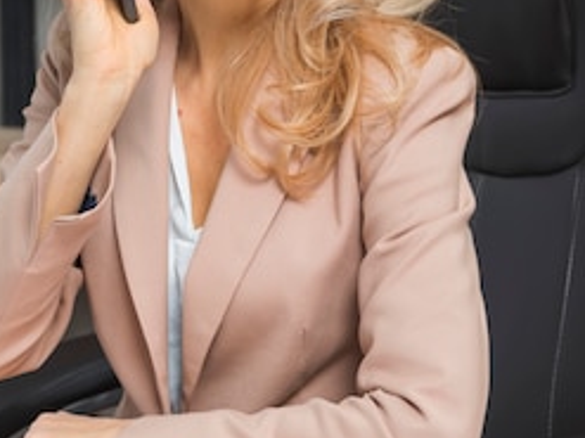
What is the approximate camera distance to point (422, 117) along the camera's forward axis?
5.34ft

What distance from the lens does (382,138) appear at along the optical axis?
1617 millimetres

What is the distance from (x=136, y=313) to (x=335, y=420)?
30cm

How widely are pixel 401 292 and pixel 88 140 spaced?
1.01ft

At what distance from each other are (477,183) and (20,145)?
1.40ft

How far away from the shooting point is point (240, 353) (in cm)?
167

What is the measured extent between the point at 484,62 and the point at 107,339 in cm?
44

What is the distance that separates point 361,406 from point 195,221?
0.33 m

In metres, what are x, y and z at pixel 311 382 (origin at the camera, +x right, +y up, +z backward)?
(0.02, -0.14, -1.68)

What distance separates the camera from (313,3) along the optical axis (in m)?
1.70

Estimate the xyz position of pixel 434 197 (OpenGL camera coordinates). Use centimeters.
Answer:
(11, 2, -159)

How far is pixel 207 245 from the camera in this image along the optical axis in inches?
64.0

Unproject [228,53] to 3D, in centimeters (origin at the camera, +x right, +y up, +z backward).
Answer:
(-6, 15, -174)

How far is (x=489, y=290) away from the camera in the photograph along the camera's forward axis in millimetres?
1824

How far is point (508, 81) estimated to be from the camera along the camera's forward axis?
1.84 meters

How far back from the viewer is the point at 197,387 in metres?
1.70

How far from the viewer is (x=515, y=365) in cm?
179

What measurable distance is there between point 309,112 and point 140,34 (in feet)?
0.55
